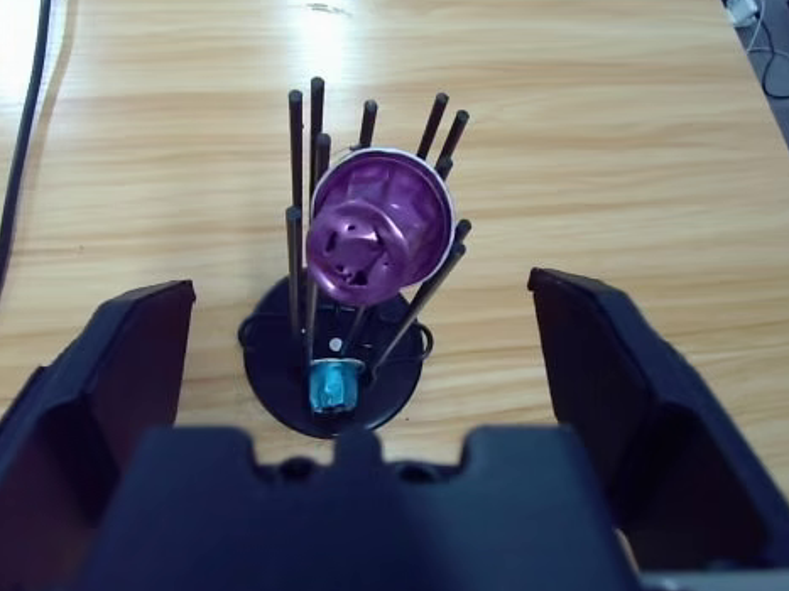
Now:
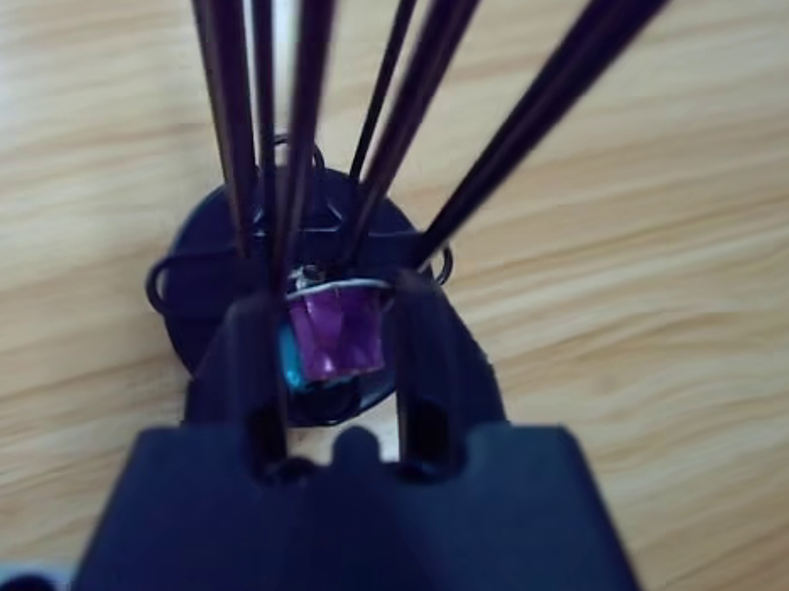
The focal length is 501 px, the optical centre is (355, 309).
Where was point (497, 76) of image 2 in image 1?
[490, 219]
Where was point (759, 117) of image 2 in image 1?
[681, 271]
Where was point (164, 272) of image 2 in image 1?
[251, 324]
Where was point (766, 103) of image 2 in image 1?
[689, 262]
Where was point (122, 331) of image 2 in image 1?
[215, 356]
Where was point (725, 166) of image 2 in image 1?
[648, 304]
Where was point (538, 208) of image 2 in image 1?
[505, 315]
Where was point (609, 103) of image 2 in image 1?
[568, 248]
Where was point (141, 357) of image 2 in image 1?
[224, 374]
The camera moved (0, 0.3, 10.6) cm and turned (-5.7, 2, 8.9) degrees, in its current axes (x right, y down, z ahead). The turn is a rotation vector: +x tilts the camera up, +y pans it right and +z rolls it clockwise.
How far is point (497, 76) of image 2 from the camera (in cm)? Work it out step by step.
In image 1: (490, 219)
Lens distortion: small
Without the rotation = (490, 219) rotated by (5.7, -2, -8.9) degrees = (455, 149)
Disparity in y = 149 - 76 = 73 px
Pixels from centre = 149 - 309 = -160 px
Depth = (focal length * move down - pixels from centre * move ahead) / disparity = (501 * 0.3 - (-160) * 10.6) / 73 = (150.3 - (-1696)) / 73 = 1846.3 / 73 = 25.3 cm
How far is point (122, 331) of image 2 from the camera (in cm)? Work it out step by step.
In image 1: (215, 356)
Lens distortion: small
Without the rotation = (215, 356) rotated by (5.7, -2, -8.9) degrees = (202, 329)
Disparity in x = 202 - 122 = 80 px
Pixels from centre = 202 - 355 = -153 px
Depth = (focal length * move right - pixels from centre * move ahead) / disparity = (501 * 0 - (-153) * 10.6) / 80 = (0 - (-1621.8)) / 80 = 1621.8 / 80 = 20.3 cm
